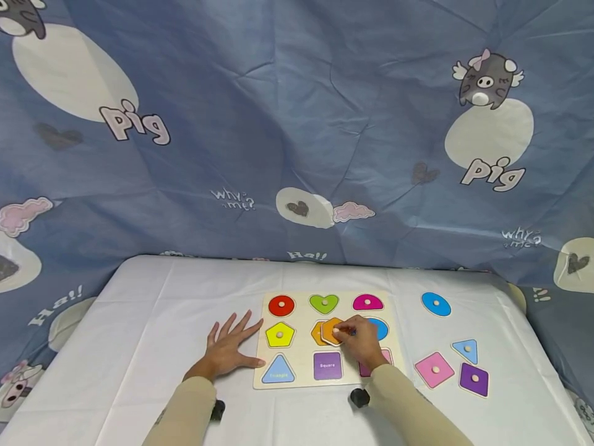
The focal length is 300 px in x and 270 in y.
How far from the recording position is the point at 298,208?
1.964 feet

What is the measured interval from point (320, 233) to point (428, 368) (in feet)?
1.254

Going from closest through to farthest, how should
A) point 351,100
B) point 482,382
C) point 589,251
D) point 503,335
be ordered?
point 351,100 → point 589,251 → point 482,382 → point 503,335

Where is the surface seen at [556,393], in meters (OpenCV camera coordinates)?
(0.523, 0.385, 0.528)

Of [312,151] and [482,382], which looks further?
[482,382]

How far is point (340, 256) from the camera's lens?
734mm

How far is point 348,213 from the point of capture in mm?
598

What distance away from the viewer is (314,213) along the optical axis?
0.587 metres

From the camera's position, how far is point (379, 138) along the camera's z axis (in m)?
0.471

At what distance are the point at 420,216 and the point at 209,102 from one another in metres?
0.425

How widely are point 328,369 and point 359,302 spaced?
17.7 cm

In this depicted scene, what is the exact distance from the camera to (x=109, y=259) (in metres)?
0.738

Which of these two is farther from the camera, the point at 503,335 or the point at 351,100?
the point at 503,335

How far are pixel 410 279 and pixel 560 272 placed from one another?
1.083 feet

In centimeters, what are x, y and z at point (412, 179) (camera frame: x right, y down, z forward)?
(21.1, -8.9, 51.9)

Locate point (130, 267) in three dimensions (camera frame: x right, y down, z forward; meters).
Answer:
(-0.393, 0.118, 0.780)

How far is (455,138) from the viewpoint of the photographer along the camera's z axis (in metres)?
0.449

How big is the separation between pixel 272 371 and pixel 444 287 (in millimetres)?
476

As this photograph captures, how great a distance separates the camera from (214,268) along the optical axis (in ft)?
2.529

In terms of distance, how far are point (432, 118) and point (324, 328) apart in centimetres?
50.1

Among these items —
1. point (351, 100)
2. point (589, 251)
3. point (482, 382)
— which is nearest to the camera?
point (351, 100)

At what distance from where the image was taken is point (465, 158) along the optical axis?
18.70 inches

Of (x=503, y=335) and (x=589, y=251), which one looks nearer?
(x=589, y=251)
